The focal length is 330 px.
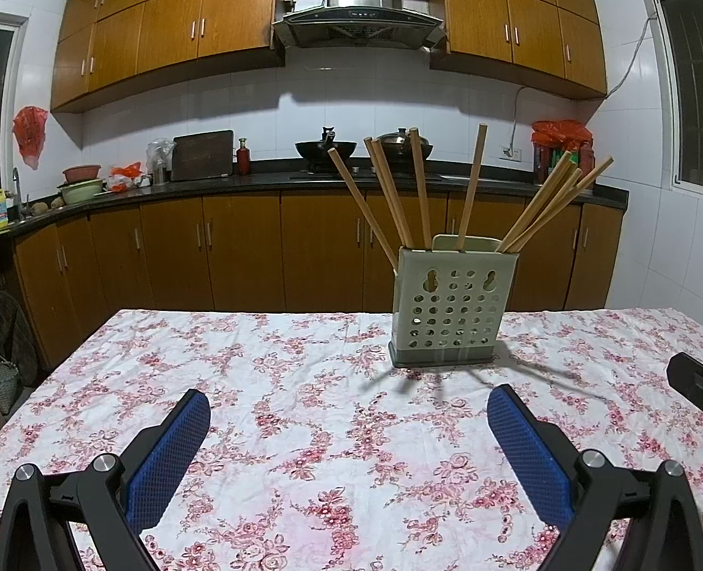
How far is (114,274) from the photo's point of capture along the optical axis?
1.547 metres

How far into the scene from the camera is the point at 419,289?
1.141 feet

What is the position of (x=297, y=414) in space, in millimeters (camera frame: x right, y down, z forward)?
(-52, 126, 307)

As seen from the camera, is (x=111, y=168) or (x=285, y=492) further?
(x=111, y=168)

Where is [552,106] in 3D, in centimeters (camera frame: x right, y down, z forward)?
(140.7, -126.5, 178.6)

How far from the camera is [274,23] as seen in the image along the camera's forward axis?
127.6 centimetres

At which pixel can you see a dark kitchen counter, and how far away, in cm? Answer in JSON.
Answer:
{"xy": [242, 183], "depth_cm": 147.2}

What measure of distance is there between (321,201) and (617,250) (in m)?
1.769

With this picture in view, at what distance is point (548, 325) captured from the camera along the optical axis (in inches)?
18.99

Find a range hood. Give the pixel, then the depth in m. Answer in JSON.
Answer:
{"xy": [358, 18], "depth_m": 1.267}

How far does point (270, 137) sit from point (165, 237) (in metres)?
0.879

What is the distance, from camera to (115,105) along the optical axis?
1.694m

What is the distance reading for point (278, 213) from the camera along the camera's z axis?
1.472 metres

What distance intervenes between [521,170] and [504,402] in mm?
2304

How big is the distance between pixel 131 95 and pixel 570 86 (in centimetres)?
291.6

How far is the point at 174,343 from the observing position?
412mm

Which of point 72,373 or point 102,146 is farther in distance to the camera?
point 102,146

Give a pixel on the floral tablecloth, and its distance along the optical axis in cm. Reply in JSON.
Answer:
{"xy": [296, 430], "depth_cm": 28.6}

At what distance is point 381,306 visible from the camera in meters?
1.658

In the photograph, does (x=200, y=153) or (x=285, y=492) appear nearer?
(x=285, y=492)

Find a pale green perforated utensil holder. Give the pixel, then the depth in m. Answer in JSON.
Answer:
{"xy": [452, 308], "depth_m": 0.360}

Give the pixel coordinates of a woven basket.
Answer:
[1, 381]
